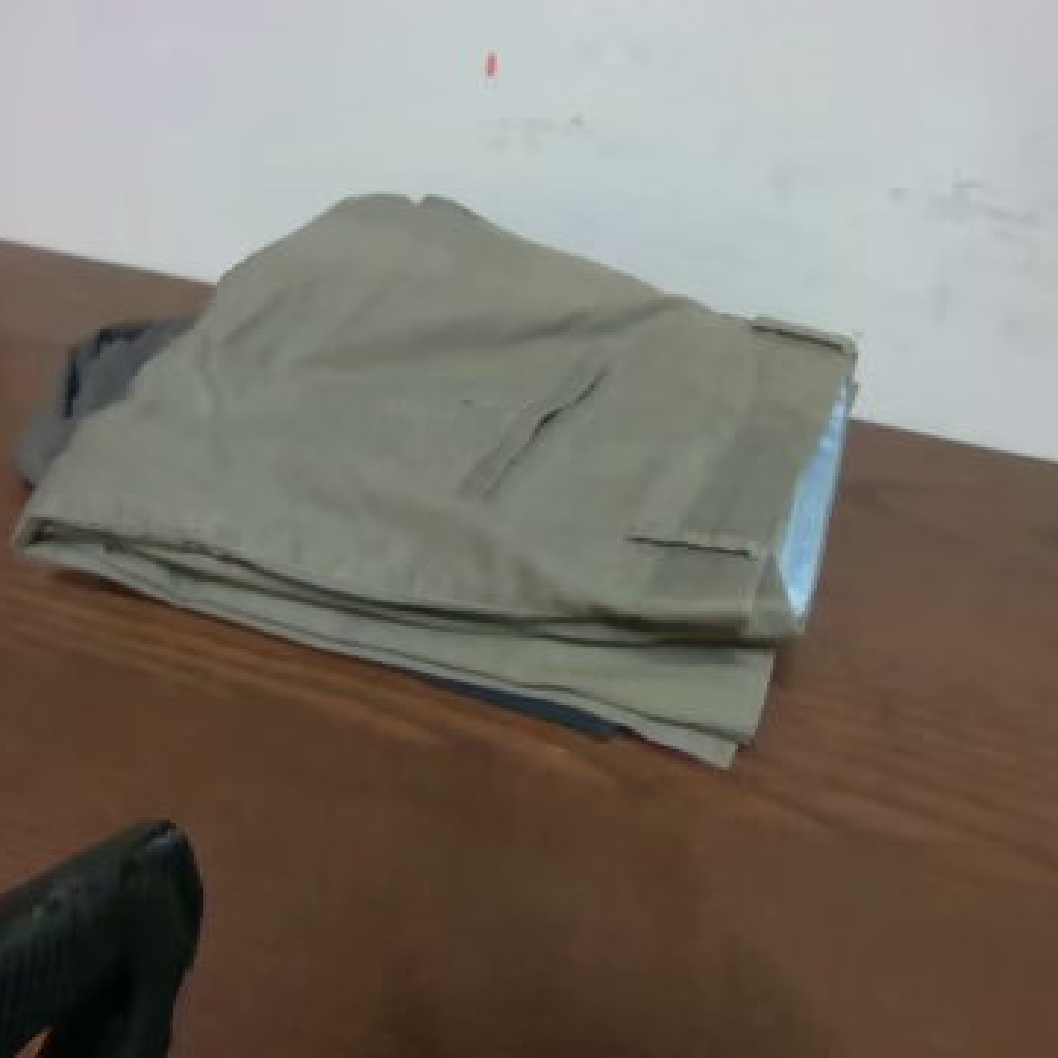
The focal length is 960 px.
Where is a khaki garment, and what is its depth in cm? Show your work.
Location: (468, 442)
Opposite edges: (154, 355), (820, 559)
Apparent size = √((820 - 154)² + (559 - 355)²) = 697 px
Physical size ≈ 27.9 cm
Depth = focal length × physical size / apparent size = 960 × 27.9 / 697 = 38.4 cm
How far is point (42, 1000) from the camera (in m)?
0.072
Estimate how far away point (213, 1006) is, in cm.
23.7
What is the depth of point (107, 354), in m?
0.430
